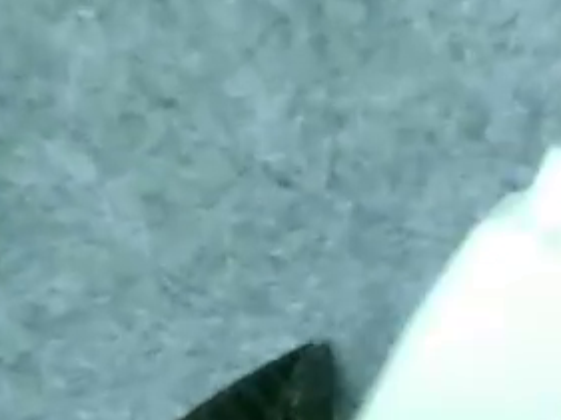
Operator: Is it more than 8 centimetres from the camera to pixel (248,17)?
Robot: Yes.
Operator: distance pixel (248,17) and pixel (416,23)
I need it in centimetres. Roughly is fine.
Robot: My estimate is 2 centimetres.
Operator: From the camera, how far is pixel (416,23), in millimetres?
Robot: Maybe 120 millimetres.
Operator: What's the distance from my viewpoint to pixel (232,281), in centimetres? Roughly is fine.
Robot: Roughly 14 centimetres from the viewpoint.
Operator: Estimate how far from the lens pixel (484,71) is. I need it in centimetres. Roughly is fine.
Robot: The depth is 12 centimetres.
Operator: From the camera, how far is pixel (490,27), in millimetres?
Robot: Roughly 118 millimetres from the viewpoint.
